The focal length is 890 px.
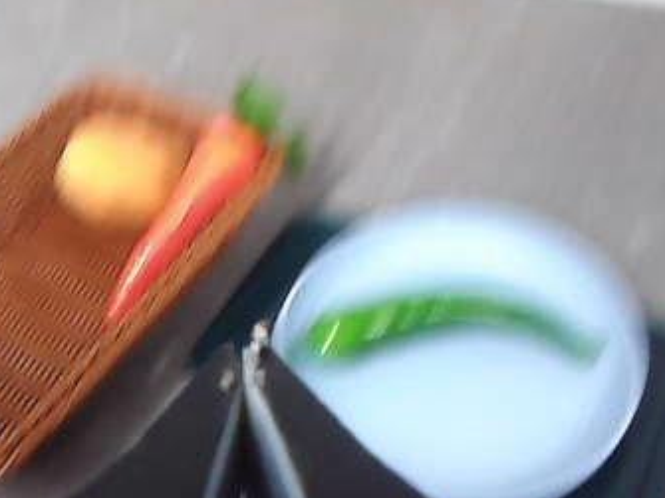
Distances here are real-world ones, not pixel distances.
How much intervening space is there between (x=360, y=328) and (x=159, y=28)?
40.3cm

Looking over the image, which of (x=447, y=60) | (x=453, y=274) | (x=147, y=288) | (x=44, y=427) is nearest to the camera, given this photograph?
(x=44, y=427)

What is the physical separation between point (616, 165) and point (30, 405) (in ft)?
1.359

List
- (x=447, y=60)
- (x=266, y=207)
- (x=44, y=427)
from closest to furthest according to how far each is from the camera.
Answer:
1. (x=44, y=427)
2. (x=266, y=207)
3. (x=447, y=60)

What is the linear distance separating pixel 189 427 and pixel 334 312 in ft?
1.405

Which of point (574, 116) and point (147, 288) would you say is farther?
point (574, 116)

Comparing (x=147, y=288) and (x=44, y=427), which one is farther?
(x=147, y=288)

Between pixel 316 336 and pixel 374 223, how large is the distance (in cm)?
12.1

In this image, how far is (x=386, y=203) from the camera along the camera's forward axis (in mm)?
626

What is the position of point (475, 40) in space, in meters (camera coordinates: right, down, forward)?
(0.116, -0.170, 0.734)

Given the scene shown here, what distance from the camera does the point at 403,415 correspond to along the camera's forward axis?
0.510 metres

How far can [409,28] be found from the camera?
75.4 cm

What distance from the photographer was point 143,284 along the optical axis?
1.734 feet

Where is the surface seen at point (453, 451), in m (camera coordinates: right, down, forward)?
(0.063, 0.107, 0.493)

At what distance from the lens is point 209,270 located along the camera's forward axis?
593 millimetres

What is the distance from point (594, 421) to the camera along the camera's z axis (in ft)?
1.604

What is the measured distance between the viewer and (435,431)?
1.648 ft

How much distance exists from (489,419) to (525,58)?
0.328m

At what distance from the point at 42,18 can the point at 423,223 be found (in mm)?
458

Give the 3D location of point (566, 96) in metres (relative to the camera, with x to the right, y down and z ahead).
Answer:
(0.173, -0.114, 0.682)

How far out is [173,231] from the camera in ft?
1.769

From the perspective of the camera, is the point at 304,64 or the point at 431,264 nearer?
the point at 431,264

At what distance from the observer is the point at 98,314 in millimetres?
561
